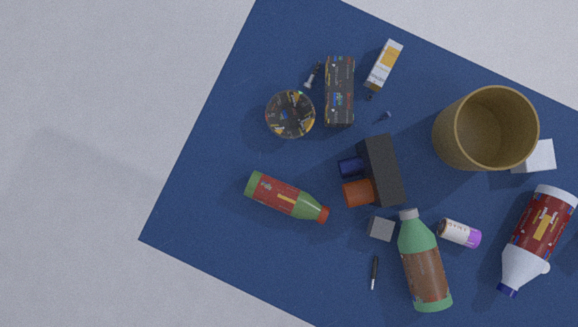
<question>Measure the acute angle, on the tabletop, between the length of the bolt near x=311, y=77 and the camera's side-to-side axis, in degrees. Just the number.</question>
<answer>63</answer>
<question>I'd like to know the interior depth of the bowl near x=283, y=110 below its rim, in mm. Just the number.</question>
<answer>35</answer>
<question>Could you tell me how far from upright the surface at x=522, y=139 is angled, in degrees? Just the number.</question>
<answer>1</answer>
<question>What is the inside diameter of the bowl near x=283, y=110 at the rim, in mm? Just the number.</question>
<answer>75</answer>
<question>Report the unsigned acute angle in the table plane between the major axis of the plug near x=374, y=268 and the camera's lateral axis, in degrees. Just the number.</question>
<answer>82</answer>
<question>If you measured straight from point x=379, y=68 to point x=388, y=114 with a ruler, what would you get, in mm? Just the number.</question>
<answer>80</answer>
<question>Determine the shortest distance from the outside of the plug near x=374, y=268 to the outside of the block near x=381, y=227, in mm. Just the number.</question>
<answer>31</answer>
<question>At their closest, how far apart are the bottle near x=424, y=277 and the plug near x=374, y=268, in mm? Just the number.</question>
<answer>38</answer>
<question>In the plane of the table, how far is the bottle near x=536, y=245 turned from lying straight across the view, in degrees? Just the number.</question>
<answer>61</answer>
